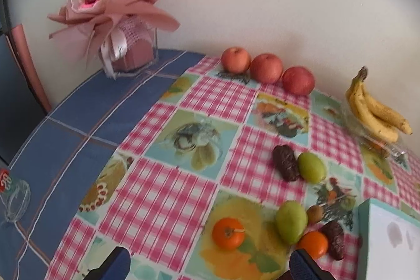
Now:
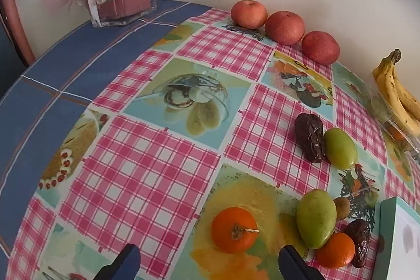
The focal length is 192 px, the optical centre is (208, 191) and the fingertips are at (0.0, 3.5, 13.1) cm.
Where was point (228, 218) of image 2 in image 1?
[222, 224]
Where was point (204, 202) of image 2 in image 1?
[207, 217]
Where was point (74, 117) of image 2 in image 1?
[105, 158]
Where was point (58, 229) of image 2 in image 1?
[97, 241]
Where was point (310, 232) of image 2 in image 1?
[286, 233]
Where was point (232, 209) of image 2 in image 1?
[225, 218]
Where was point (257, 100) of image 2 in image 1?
[244, 139]
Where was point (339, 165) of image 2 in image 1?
[312, 181]
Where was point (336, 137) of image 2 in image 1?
[305, 160]
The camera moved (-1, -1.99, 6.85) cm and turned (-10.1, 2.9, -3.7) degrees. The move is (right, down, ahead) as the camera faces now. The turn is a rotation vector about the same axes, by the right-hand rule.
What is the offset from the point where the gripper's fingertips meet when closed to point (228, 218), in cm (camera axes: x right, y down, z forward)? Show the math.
Same point in image 1: (222, 224)
Lens distortion: small
Corrected for the turn = (222, 224) rotated by (10.1, -2.9, 3.7) degrees = (211, 190)
Parallax in y = 190 − 218 = -28 px
Pixels from centre = 190 − 191 = -1 px
Depth = (focal length × move down − pixels from centre × move ahead) / parallax = (192 × (-1.99) − (-1) × 6.85) / (-28) = (-382.08 − (-6.85)) / (-28) = -375.23 / (-28) = 13.4 cm
Right of the camera = (x − centre x) × depth / focal length = (228 − 208) × 13.4 / 192 = 1.4 cm
Down from the camera = (y − centre y) × depth / focal length = (218 − 191) × 13.4 / 192 = 1.9 cm
From the fingertips = (right, down, depth) − fingertips = (1.4, 1.9, 13.4) − (0.0, 3.5, 13.1) = (1.4, -1.6, 0.3) cm
Would closing now pinch that exact spot? maybe
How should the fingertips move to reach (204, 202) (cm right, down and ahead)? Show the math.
Same point in image 1: (207, 217)
Lens distortion: small
Corrected for the turn = (207, 217) rotated by (10.1, -2.9, 3.7) degrees = (197, 183)
Parallax in y = 183 − 202 = -19 px
Pixels from centre = 183 − 191 = -8 px
Depth = (focal length × move down − pixels from centre × move ahead) / parallax = (192 × (-1.99) − (-8) × 6.85) / (-19) = (-382.08 − (-54.8)) / (-19) = -327.28 / (-19) = 17.2 cm
Right of the camera = (x − centre x) × depth / focal length = (204 − 208) × 17.2 / 192 = -0.4 cm
Down from the camera = (y − centre y) × depth / focal length = (202 − 191) × 17.2 / 192 = 1.0 cm
From the fingertips = (right, down, depth) − fingertips = (-0.4, 1.0, 17.2) − (0.0, 3.5, 13.1) = (-0.4, -2.5, 4.1) cm
Would closing now pinch that exact spot? no
